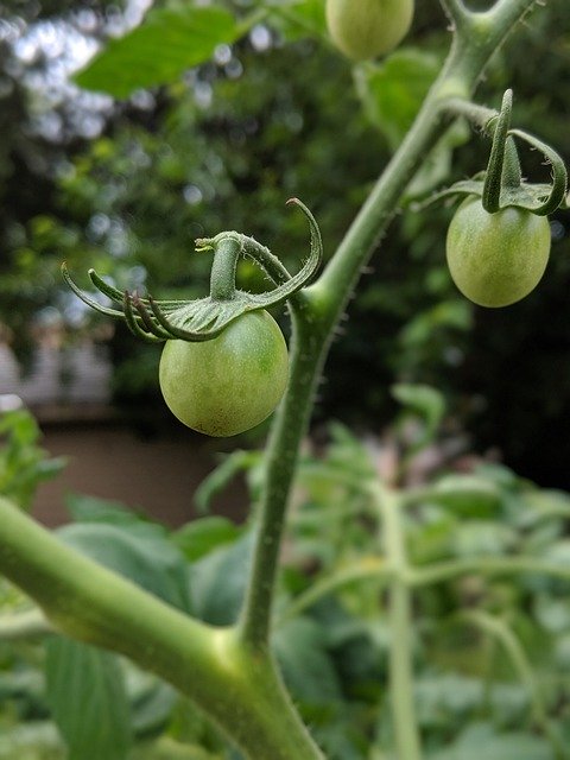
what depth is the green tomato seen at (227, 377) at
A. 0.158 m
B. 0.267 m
A
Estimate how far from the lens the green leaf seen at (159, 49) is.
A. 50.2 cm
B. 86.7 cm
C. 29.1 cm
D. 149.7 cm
C
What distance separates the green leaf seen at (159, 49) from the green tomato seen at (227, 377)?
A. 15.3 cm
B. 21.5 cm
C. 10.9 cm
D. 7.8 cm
A
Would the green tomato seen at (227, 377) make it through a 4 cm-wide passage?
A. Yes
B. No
A
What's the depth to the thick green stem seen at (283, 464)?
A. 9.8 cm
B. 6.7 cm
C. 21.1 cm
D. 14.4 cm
C
